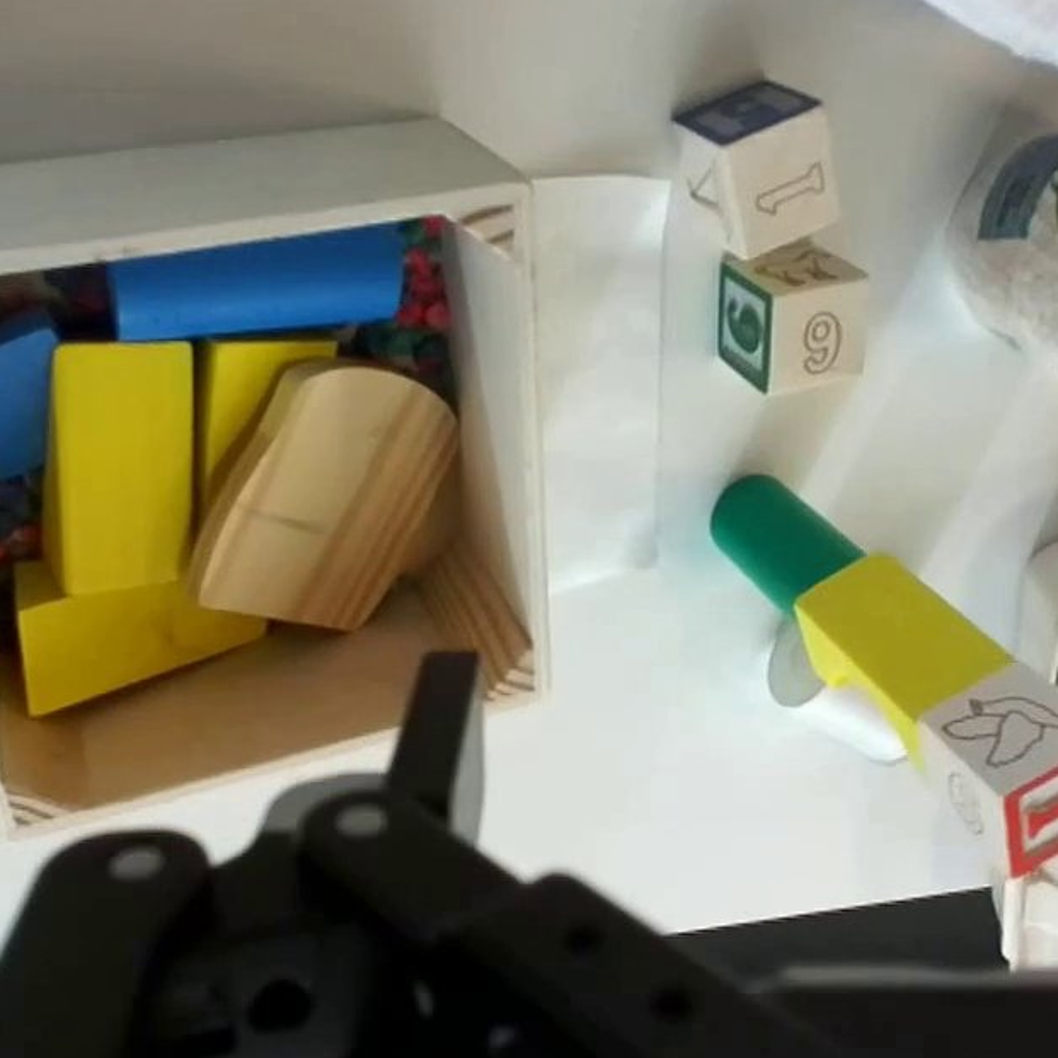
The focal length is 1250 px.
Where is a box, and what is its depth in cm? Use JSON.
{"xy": [169, 205], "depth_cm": 24.0}
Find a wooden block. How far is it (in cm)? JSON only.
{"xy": [329, 494], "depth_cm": 30.4}
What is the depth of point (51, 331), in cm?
26.0
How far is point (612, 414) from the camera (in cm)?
35.6
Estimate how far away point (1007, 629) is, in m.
0.474
